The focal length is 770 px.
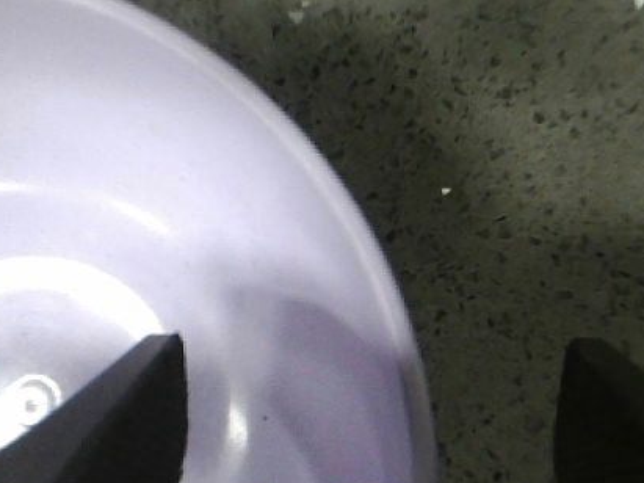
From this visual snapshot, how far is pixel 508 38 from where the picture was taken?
0.157 metres

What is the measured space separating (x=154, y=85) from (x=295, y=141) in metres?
0.024

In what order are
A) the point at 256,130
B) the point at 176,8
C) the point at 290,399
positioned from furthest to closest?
1. the point at 176,8
2. the point at 290,399
3. the point at 256,130

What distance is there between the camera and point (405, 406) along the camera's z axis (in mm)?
98

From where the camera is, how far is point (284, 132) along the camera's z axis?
10.1 cm

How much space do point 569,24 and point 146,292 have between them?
0.100 metres

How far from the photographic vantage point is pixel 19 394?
14.7 cm

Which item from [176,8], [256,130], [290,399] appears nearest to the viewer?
[256,130]

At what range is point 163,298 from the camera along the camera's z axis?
0.144 meters

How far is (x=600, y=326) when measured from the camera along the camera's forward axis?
157 millimetres

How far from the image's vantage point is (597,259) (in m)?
0.157

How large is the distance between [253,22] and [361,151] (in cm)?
3.4

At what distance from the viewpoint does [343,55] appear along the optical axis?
15.7 cm

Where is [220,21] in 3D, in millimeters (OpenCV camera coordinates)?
(-20, -44, 156)

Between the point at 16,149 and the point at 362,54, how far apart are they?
0.067 metres

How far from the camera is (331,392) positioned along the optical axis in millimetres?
121

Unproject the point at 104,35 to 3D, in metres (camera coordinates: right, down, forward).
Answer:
(-0.029, -0.027, 0.105)

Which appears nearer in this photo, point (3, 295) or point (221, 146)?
point (221, 146)

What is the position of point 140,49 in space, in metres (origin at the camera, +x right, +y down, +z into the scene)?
(-0.024, -0.026, 0.104)

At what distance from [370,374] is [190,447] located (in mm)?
51

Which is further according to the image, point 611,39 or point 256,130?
point 611,39

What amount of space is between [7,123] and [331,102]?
5.9 centimetres

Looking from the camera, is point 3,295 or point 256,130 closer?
point 256,130
